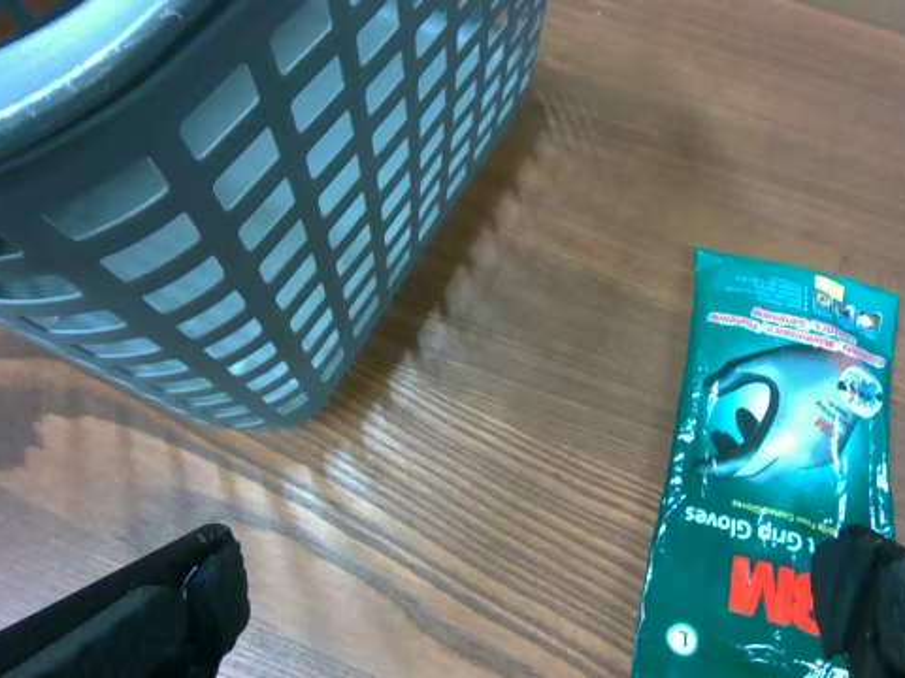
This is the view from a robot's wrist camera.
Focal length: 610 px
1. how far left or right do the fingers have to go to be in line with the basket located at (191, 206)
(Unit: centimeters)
left 9.5 cm
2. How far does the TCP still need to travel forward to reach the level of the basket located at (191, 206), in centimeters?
9.5 cm
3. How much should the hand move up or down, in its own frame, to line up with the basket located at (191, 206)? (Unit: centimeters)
up 3.2 cm
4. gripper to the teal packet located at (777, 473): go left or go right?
right
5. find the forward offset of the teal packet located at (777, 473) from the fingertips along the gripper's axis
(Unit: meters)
0.212 m
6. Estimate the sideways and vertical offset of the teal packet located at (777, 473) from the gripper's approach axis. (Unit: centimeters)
right 13.8 cm, then down 15.2 cm
